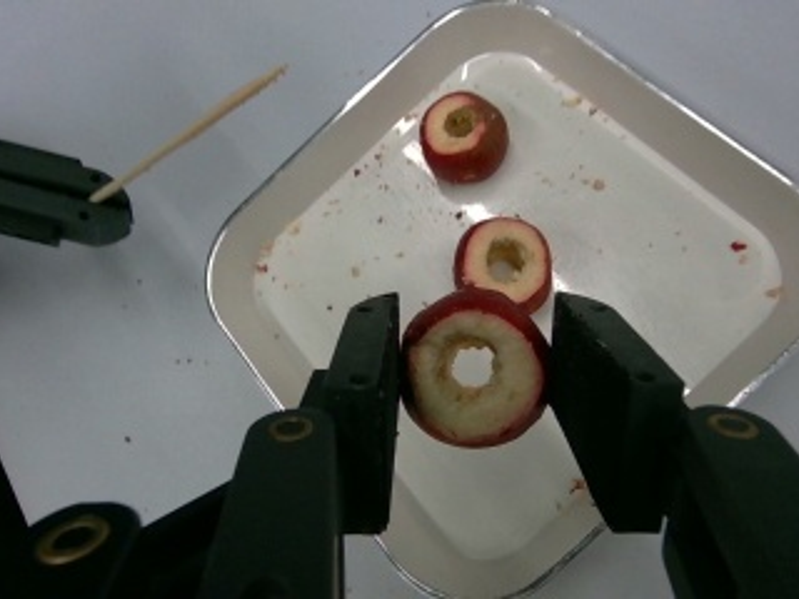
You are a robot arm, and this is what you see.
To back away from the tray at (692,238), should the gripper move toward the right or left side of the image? left
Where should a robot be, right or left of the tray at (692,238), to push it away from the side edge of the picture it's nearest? right
